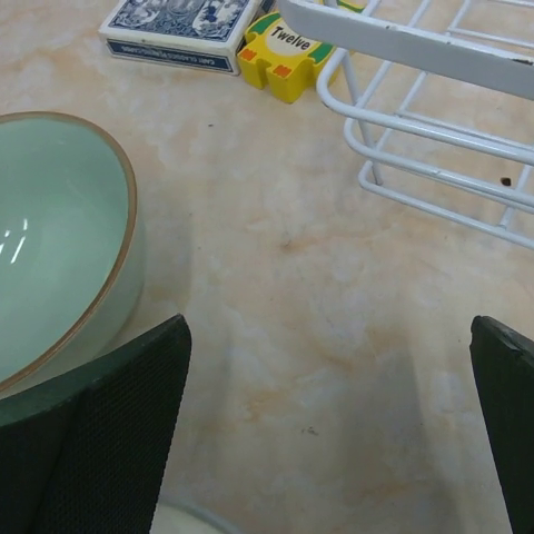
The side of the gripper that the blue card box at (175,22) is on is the left.
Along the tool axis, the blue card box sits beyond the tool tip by 0.207 metres.
